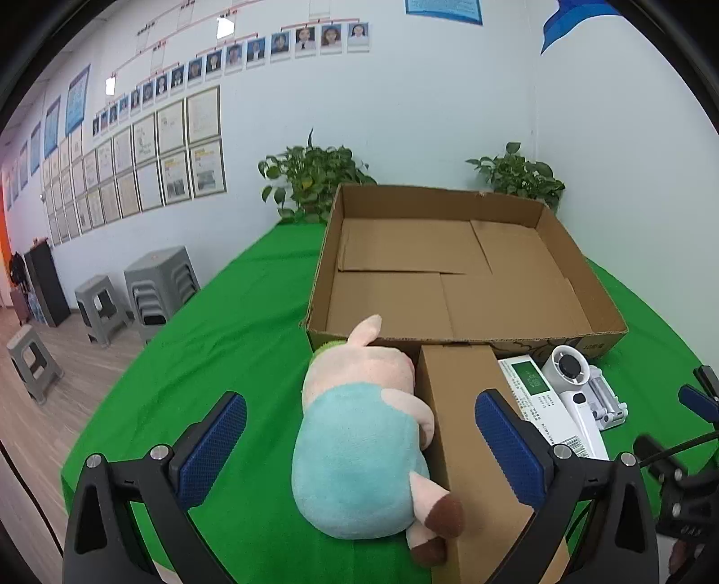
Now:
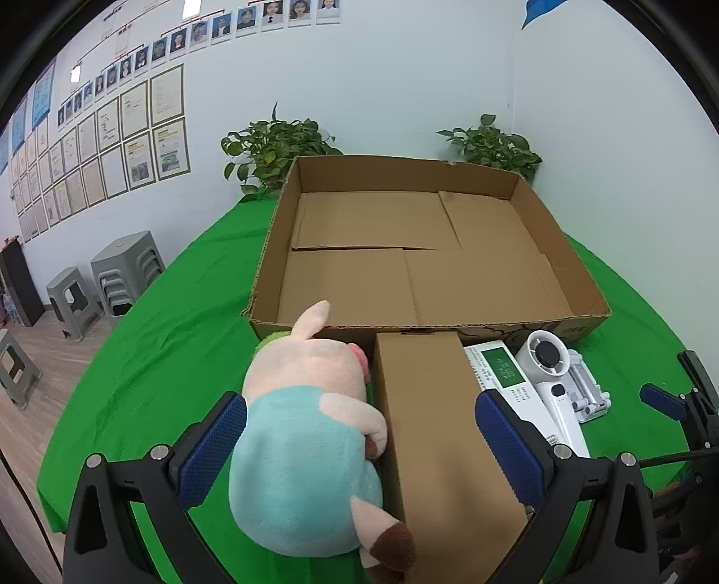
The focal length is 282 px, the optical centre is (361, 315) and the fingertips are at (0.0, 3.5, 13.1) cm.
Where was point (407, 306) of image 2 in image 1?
[445, 324]
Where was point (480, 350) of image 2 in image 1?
[510, 363]
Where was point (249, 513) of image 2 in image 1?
[313, 487]
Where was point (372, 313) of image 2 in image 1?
[411, 331]
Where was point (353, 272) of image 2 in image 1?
[394, 295]
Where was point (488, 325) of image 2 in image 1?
[517, 340]
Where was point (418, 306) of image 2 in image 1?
[453, 324]
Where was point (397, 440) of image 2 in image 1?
[442, 433]
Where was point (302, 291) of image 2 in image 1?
[349, 308]
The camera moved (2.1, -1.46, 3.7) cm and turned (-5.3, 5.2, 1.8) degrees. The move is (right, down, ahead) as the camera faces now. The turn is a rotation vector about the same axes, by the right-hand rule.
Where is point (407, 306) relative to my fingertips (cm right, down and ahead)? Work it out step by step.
Match in image 1: (445, 324)
Lens distortion: too large to triangulate
Depth by eye ≈ 33.1 cm
Right of the camera = (x - centre x) × depth / focal length = (407 - 361) × 33.1 / 282 = 5.4 cm
Down from the camera = (y - centre y) × depth / focal length = (306 - 315) × 33.1 / 282 = -1.1 cm
From the fingertips = (right, down, depth) - fingertips = (5.4, -1.1, 33.1) - (0.0, 3.5, 13.1) = (5.4, -4.6, 20.0) cm
Would closing now pinch that exact spot? no
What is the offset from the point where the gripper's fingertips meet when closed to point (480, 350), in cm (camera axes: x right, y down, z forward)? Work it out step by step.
Match in image 1: (510, 363)
Lens distortion: too large to triangulate
Depth by eye ≈ 26.5 cm
Right of the camera ≈ 12.1 cm
Down from the camera ≈ 3.5 cm
From the fingertips = (right, down, depth) - fingertips = (12.1, 3.5, 26.5) - (0.0, 3.5, 13.1) = (12.1, 0.0, 13.4) cm
Would closing now pinch that exact spot? no
